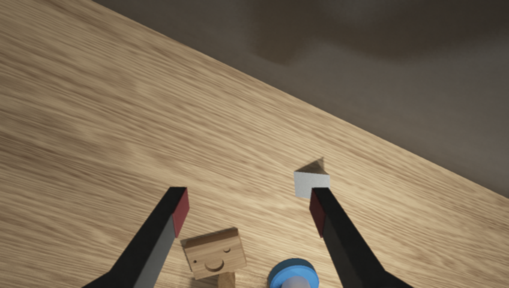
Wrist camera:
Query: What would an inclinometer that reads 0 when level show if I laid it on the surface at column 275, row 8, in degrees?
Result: 90°
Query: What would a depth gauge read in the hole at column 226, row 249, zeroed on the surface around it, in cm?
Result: 0.4 cm
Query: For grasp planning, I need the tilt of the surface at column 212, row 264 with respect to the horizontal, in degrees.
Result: 0°
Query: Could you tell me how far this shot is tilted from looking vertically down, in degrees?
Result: 16°
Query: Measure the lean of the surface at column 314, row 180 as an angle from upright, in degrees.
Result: 55°
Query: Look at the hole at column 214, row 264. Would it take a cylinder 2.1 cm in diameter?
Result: Yes
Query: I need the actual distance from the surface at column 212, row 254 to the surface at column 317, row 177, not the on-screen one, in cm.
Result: 20.9 cm
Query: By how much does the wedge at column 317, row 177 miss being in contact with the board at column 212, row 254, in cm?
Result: 11.0 cm
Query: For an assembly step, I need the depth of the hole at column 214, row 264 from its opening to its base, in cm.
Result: 0.6 cm
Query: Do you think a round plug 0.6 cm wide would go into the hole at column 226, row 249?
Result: Yes
